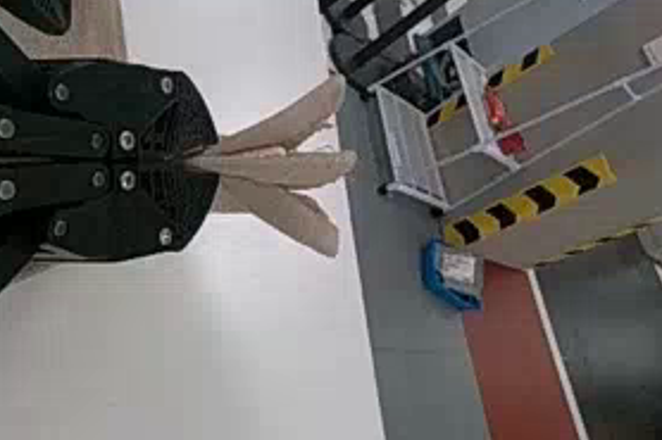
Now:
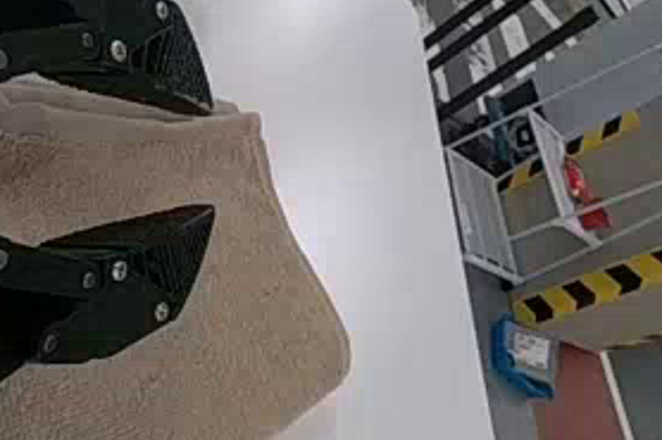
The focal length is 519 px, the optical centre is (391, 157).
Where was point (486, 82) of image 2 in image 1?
[415, 15]
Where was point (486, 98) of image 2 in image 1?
[417, 36]
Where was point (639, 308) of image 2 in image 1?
[555, 224]
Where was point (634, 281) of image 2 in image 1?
[549, 200]
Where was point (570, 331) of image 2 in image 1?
[496, 251]
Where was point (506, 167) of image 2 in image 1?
[435, 103]
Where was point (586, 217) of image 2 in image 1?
[504, 142]
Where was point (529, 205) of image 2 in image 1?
[456, 137]
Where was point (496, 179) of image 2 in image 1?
[425, 114]
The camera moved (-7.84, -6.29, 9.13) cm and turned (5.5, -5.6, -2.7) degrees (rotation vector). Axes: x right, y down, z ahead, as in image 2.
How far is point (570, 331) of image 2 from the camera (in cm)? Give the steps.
Match in image 1: (496, 251)
Lens distortion: small
Corrected for the turn = (496, 251) rotated by (-5.5, 5.6, 2.7) degrees = (547, 313)
Shift in x = 547 - 570 = -23 px
Pixels from centre = 547 - 391 = 156 px
Depth = (focal length * move right - pixels from centre * move ahead) / shift = (519 * (-7.84) - 156 * 9.13) / (-23) = (-4068.96 - 1424.28) / (-23) = -5493.24 / (-23) = 238.8 cm
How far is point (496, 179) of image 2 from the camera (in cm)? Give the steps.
Match in image 1: (425, 114)
Lens distortion: small
Corrected for the turn = (425, 114) rotated by (-5.5, 5.6, 2.7) degrees = (477, 167)
Shift in x = 477 - 496 = -19 px
Pixels from centre = 477 - 391 = 86 px
Depth = (focal length * move right - pixels from centre * move ahead) / shift = (519 * (-7.84) - 86 * 9.13) / (-19) = (-4068.96 - 785.18) / (-19) = -4854.14 / (-19) = 255.5 cm
